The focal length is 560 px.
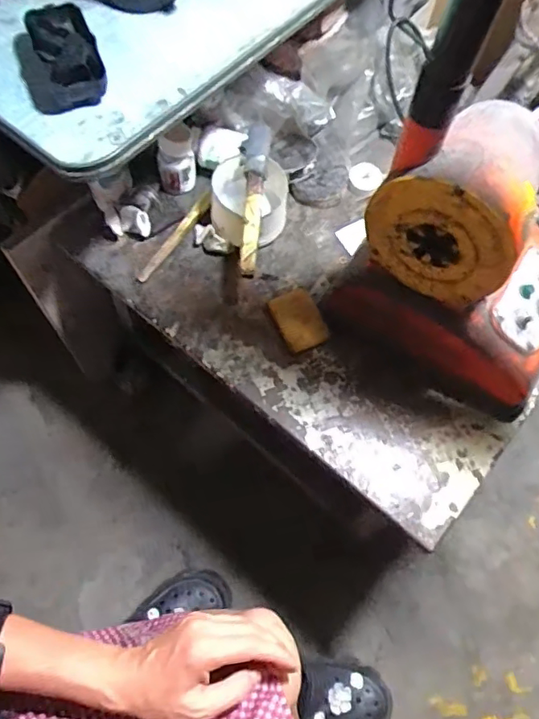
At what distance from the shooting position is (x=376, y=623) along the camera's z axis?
2.829 feet

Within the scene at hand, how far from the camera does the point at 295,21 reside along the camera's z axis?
558 mm

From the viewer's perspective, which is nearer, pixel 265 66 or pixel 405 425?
pixel 405 425

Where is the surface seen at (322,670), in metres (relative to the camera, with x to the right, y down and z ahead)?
(0.073, 0.429, 0.769)

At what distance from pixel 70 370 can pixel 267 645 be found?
2.139ft

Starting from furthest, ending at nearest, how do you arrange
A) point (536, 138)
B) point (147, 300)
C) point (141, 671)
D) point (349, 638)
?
point (349, 638), point (147, 300), point (536, 138), point (141, 671)

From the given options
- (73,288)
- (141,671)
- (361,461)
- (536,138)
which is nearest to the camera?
(141,671)

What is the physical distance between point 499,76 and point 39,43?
20.97 inches

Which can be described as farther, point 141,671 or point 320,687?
point 320,687

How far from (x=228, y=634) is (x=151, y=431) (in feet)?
1.850

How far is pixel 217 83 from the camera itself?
0.525 metres

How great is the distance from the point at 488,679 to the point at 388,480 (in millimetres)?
490

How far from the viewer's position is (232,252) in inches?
26.07

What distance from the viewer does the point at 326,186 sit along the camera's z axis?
0.704 meters

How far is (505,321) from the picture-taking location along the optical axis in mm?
550

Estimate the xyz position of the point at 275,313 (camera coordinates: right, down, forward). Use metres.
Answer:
(0.007, -0.052, 0.621)

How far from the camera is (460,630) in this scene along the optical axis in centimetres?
85.8

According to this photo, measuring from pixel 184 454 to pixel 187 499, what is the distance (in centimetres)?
7.9

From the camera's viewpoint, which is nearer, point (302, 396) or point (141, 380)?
point (302, 396)

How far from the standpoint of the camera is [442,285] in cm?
51.4

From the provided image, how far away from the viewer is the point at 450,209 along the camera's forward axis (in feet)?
1.448

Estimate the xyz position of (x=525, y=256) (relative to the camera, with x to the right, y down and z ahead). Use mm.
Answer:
(261, -105, 569)

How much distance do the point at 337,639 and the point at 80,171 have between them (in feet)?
2.447
